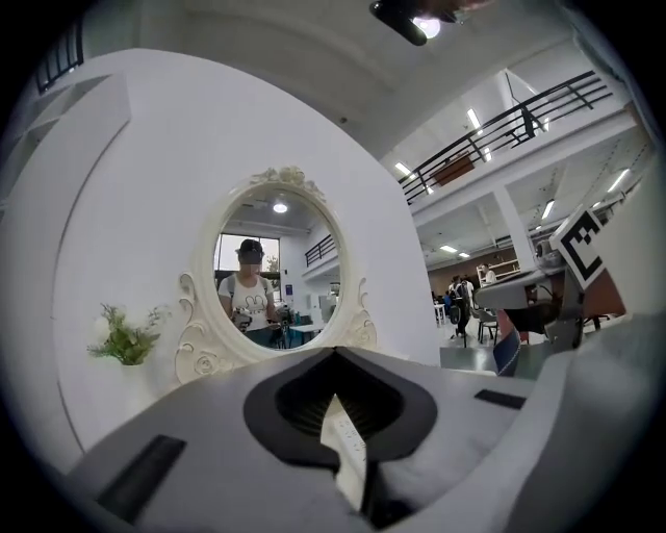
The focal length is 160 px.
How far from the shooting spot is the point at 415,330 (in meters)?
0.807

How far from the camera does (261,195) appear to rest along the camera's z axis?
0.522m

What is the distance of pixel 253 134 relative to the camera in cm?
54.3

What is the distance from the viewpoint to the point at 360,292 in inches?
24.23

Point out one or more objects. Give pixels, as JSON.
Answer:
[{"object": "strip", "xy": [347, 445]}, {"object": "mirror", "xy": [277, 272]}]

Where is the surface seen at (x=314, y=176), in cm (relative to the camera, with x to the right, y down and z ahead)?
(-8.6, -41.7, 66.5)

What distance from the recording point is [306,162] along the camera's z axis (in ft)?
2.175

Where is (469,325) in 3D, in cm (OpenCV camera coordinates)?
(272.5, 117.9, 244.6)

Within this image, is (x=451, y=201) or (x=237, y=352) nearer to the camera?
(x=237, y=352)

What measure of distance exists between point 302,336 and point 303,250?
308 millimetres

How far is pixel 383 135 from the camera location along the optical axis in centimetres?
371.8

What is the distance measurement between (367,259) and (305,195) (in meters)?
0.393

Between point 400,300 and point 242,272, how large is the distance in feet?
2.408

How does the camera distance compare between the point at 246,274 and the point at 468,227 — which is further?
the point at 468,227

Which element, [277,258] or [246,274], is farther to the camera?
[277,258]

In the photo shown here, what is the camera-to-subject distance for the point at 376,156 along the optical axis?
437.7 centimetres

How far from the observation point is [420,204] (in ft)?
9.480

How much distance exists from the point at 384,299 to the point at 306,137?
3.147ft
